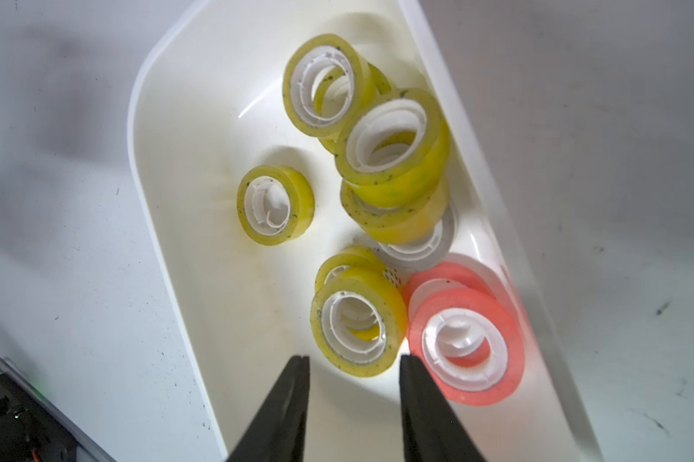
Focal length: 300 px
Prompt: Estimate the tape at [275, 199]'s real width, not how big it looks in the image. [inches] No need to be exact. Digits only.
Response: 2

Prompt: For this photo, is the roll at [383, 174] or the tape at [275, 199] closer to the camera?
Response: roll

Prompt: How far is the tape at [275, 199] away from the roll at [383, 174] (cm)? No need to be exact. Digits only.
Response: 11

